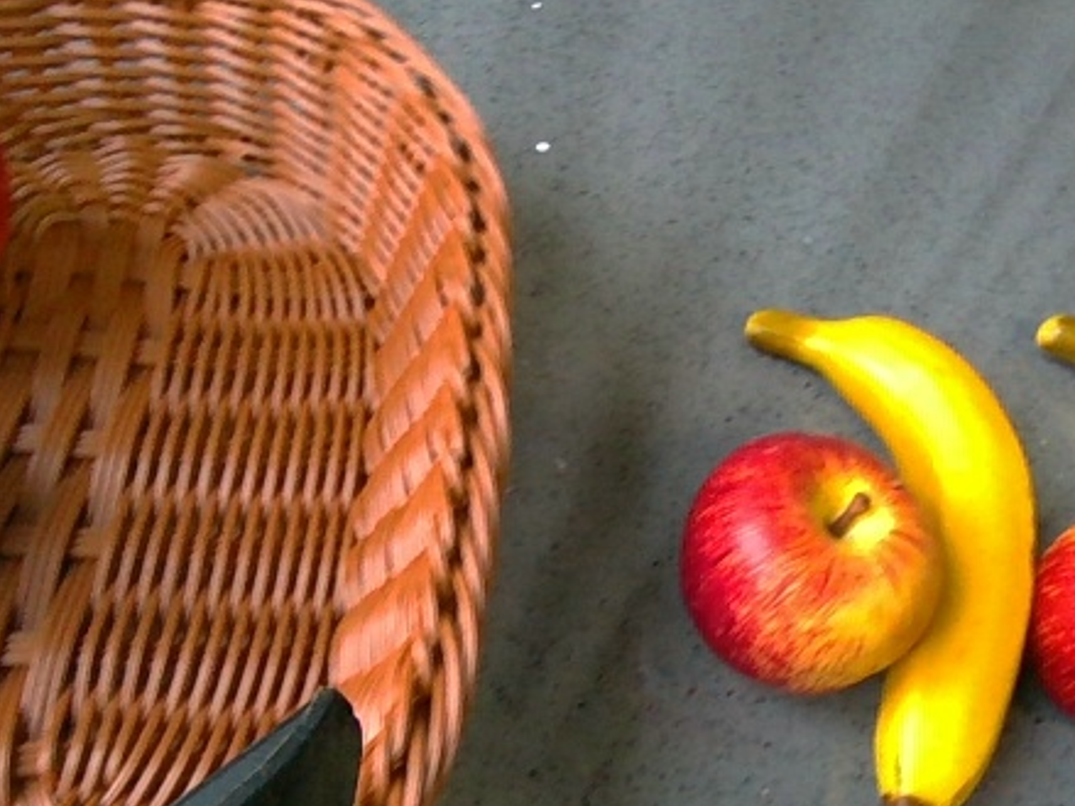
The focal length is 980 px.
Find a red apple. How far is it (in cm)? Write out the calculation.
Position in the image: (814, 562)
Endpoints: (714, 470), (899, 656)
Span in pixels = √((899 - 714)² + (656 - 470)²) = 262 px
Real span ≈ 7.0 cm
Distance = focal length · real span / span in pixels = 980 · 7.0 / 262 = 26.2 cm
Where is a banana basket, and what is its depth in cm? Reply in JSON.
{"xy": [204, 439], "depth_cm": 27.8}
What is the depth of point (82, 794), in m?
0.230
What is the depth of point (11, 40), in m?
0.298
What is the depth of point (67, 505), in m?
0.258
